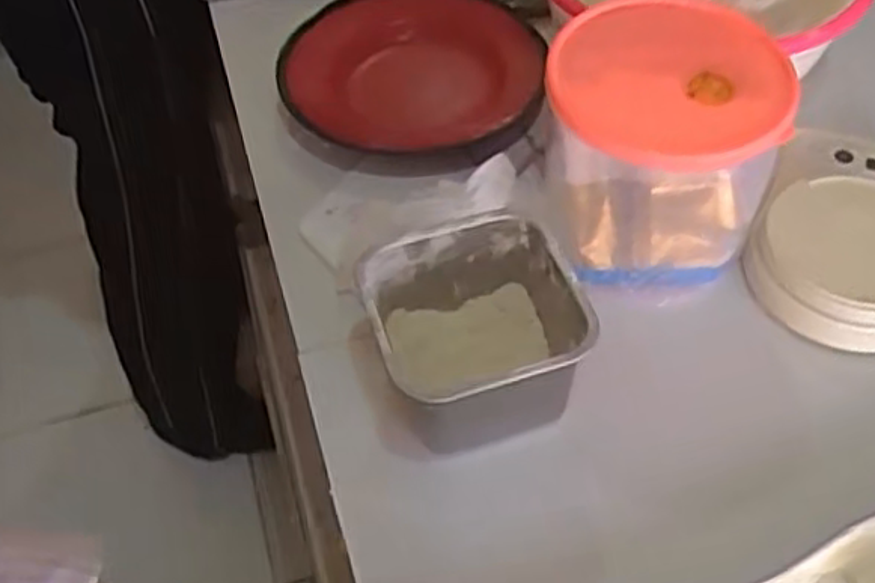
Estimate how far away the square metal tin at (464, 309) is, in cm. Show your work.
Edges: (375, 338), (574, 274)
True size ≈ 12.5 cm
Size in the image = √((574 − 375)² + (338 − 274)²) = 209 px
Focal length ≈ 910 px
Distance = focal length × true size ÷ size in the image = 910 × 12.5 ÷ 209 = 54.4 cm
